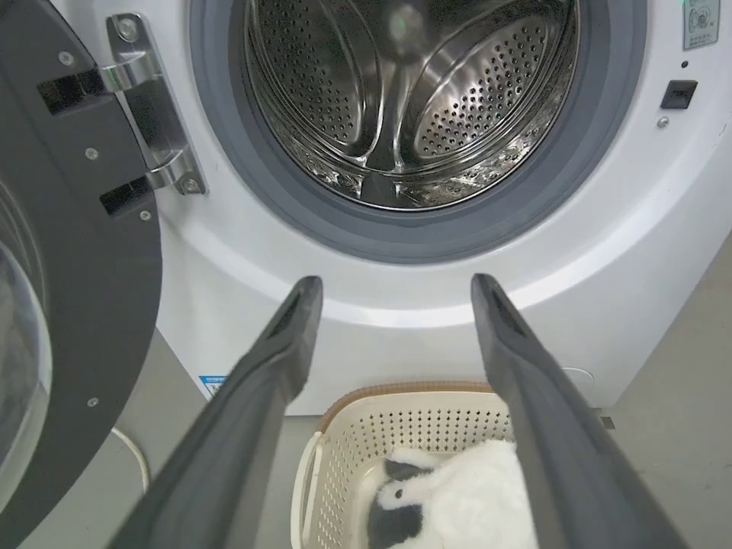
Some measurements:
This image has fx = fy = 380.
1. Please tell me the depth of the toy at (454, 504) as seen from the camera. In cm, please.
39.6 cm.
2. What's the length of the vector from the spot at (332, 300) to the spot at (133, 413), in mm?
465 mm.
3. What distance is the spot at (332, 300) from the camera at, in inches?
17.3 in.
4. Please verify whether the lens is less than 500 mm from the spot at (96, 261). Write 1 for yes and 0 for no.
1
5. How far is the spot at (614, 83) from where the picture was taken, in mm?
260 mm.
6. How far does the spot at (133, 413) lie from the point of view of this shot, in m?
0.664 m.
